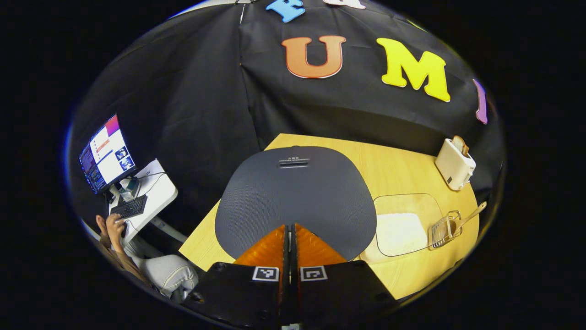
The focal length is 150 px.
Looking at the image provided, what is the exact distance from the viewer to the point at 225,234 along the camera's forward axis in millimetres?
143

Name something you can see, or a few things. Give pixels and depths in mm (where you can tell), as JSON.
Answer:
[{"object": "monitor", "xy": [106, 154]}, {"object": "wooden table", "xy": [393, 165], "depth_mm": 480}, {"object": "rice cooker", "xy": [295, 192], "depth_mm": 192}, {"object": "keyboard", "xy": [130, 207]}]

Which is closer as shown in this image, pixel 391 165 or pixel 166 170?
pixel 391 165

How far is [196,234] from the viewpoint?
29.4 centimetres

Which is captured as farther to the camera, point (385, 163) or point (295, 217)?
point (385, 163)

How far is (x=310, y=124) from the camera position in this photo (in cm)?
69.2

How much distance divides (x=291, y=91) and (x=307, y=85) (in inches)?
3.52

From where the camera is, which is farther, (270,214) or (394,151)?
(394,151)

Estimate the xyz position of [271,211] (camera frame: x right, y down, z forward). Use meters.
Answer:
(-0.025, 0.063, 0.172)

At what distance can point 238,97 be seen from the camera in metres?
0.699

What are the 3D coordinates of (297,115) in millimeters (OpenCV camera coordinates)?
(28, -288, 685)

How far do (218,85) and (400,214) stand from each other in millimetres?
988

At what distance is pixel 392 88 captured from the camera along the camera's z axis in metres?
0.398

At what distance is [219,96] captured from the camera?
63.8 cm

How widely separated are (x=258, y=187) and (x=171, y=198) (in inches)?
17.31

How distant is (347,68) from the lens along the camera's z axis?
0.444 meters

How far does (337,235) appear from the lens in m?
0.135

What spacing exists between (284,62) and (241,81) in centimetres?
27.7
